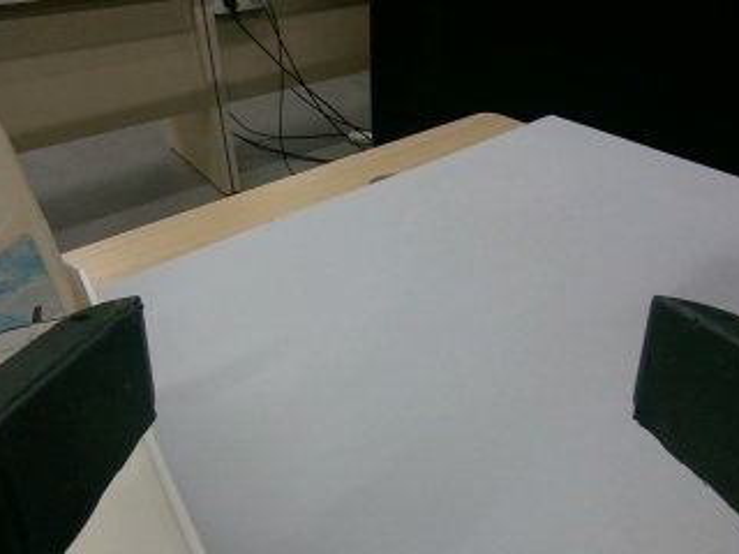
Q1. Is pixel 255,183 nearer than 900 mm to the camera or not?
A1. nope

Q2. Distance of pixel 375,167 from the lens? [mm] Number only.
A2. 555

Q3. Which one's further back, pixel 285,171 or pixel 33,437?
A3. pixel 285,171

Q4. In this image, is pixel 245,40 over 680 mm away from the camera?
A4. yep

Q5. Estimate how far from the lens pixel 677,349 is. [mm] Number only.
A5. 83

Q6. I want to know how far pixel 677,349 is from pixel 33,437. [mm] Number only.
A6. 94

